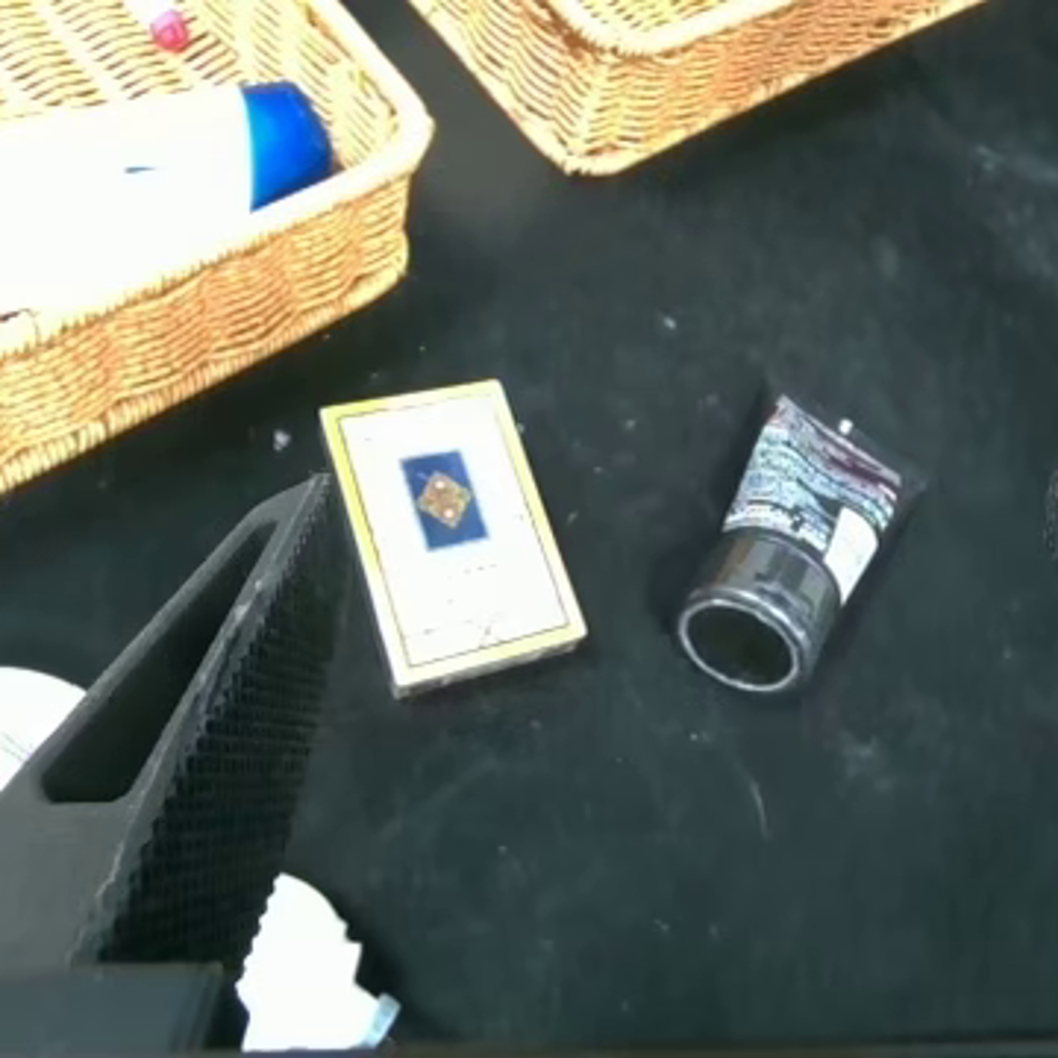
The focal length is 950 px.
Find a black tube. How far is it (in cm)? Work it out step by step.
Location: (824, 498)
Edges: (725, 526), (857, 583)
Apparent size = √((857 - 725)² + (583 - 526)²) = 144 px
Actual size ≈ 4.7 cm
Distance = focal length · actual size / apparent size = 950 · 4.7 / 144 = 31.0 cm
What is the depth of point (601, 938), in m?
0.273
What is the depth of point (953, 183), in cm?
46.4
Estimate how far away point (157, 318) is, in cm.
27.4
